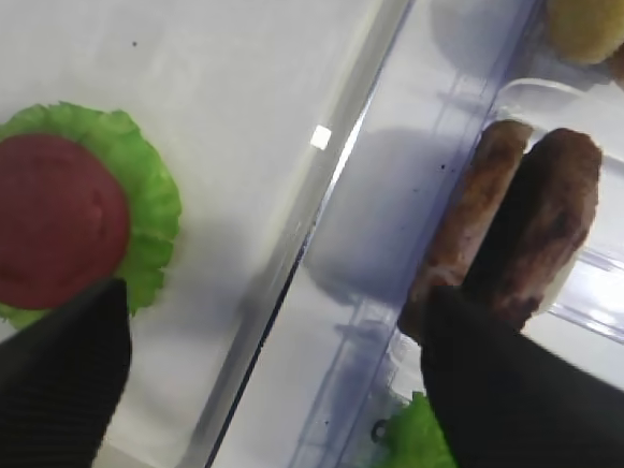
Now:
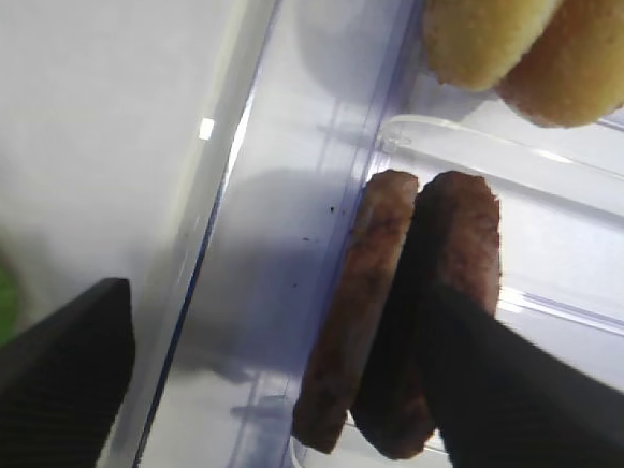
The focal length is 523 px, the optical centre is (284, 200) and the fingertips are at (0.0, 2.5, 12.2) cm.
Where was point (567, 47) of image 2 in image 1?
out of view
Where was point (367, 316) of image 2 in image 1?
[481, 220]
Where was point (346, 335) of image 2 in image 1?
[461, 233]
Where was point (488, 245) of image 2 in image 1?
[588, 179]
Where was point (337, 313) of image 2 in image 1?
[455, 217]
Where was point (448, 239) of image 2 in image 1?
[554, 174]
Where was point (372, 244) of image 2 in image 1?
[490, 166]
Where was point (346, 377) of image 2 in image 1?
[459, 265]
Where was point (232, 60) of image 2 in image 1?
[371, 30]
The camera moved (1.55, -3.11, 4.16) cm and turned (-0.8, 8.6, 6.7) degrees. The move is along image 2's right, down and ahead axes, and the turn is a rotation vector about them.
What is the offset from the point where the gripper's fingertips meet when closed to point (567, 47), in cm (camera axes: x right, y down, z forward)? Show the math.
Same point in image 1: out of view, so can't triangulate
Depth by eye ~ 15.2 cm
Right of the camera = (x - centre x) * depth / focal length = (567 - 284) * 15.2 / 523 = 8.2 cm
Down from the camera = (y - centre y) * depth / focal length = (47 - 200) * 15.2 / 523 = -4.4 cm
From the fingertips = (right, down, depth) - fingertips = (8.2, -4.4, 15.2) - (0.0, 2.5, 12.2) = (8.2, -6.9, 3.0) cm
Between the fingers? no
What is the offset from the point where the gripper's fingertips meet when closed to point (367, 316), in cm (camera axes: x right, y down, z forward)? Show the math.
Same point in image 1: (481, 220)
Lens distortion: small
With the camera's turn undone = (481, 220) rotated by (0.8, -8.6, -6.7) degrees = (396, 194)
Shift in y = 194 - 316 = -122 px
Pixels from centre = 194 - 200 = -6 px
Depth = (focal length * move down - pixels from centre * move ahead) / shift = (523 * (-3.11) - (-6) * 4.16) / (-122) = (-1626.53 - (-24.96)) / (-122) = -1601.57 / (-122) = 13.1 cm
Right of the camera = (x - centre x) * depth / focal length = (367 - 284) * 13.1 / 523 = 2.1 cm
Down from the camera = (y - centre y) * depth / focal length = (316 - 200) * 13.1 / 523 = 2.9 cm
From the fingertips = (right, down, depth) - fingertips = (2.1, 2.9, 13.1) - (0.0, 2.5, 12.2) = (2.1, 0.4, 0.9) cm
Between the fingers? maybe
